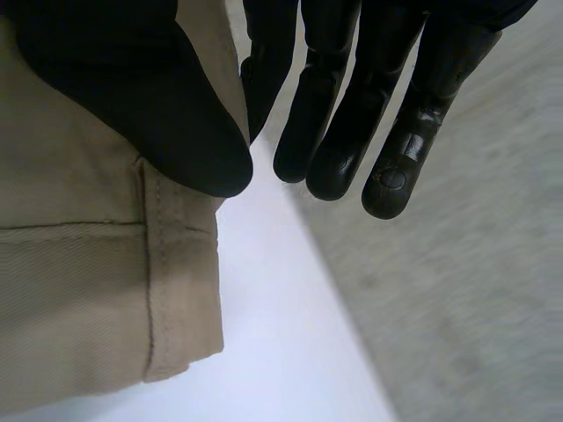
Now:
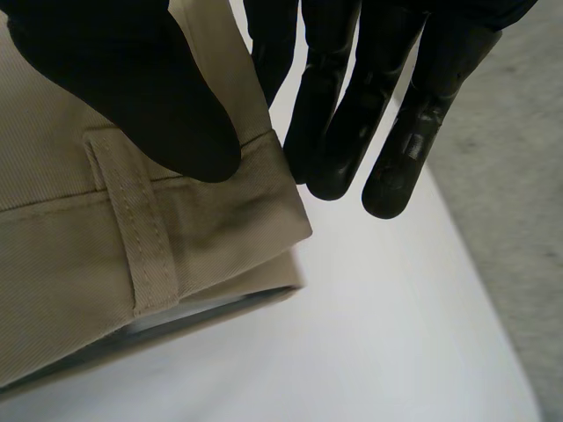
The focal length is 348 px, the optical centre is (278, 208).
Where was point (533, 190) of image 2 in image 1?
[424, 324]
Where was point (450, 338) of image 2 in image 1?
out of view
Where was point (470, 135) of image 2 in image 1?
[371, 272]
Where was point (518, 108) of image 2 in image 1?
[406, 253]
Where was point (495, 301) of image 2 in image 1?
out of view
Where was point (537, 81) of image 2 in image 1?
[417, 233]
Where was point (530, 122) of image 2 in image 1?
[416, 266]
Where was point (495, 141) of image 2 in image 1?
[392, 279]
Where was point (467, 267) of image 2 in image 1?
[377, 396]
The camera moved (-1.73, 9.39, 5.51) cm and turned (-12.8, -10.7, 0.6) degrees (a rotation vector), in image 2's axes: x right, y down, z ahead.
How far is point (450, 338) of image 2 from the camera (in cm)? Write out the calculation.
Same point in image 1: out of view, so can't triangulate
Depth by eye ≈ 43.8 cm
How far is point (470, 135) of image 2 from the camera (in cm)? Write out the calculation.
Same point in image 1: (371, 272)
Lens distortion: small
With the camera's turn undone = (371, 272) rotated by (12.8, 10.7, -0.6) degrees = (444, 194)
Disparity in y = 194 − 135 = 59 px
Pixels from centre = 194 − 208 = -14 px
Depth = (focal length × move down − pixels from centre × move ahead) ÷ disparity = (348 × 9.39 − (-14) × 5.51) ÷ 59 = (3267.72 − (-77.14)) ÷ 59 = 3344.86 ÷ 59 = 56.7 cm
